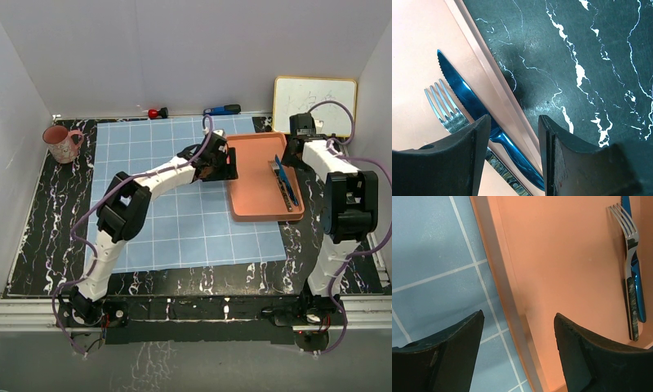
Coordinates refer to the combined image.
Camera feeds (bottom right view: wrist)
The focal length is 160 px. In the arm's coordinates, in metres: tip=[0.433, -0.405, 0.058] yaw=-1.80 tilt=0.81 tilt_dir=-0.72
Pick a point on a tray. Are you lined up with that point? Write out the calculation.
Tray: pixel (563, 257)
Going straight down, the gripper lands at: (514, 313)
Error right in the image ≈ 0.068 m
Error up in the image ≈ 0.055 m
Image right, in the arm's axes = (cos(yaw), sin(yaw)) = (cos(-1.80), sin(-1.80)) = (-0.227, -0.974)
Image up, in the arm's axes = (-sin(yaw), cos(yaw)) = (0.974, -0.227)
Move = error right · image right + error up · image up = 0.068 · (-0.227, -0.974) + 0.055 · (0.974, -0.227) = (0.038, -0.079) m
New position = tip + move = (0.433, -0.405) + (0.038, -0.079) = (0.471, -0.484) m
Distance to move = √(0.038² + (-0.079)²) = 0.088 m
Lined up (within 0.02 m)? 0.088 ≥ 0.02, so no
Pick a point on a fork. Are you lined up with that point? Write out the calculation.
Fork: pixel (628, 257)
Going straight down, the gripper lands at: (514, 313)
Error right in the image ≈ 0.161 m
Error up in the image ≈ 0.056 m
Image right, in the arm's axes = (cos(yaw), sin(yaw)) = (cos(-1.80), sin(-1.80)) = (-0.227, -0.974)
Image up, in the arm's axes = (-sin(yaw), cos(yaw)) = (0.974, -0.227)
Move = error right · image right + error up · image up = 0.161 · (-0.227, -0.974) + 0.056 · (0.974, -0.227) = (0.018, -0.170) m
New position = tip + move = (0.433, -0.405) + (0.018, -0.170) = (0.451, -0.575) m
Distance to move = √(0.018² + (-0.170)²) = 0.171 m
Lined up (within 0.02 m)? 0.171 ≥ 0.02, so no
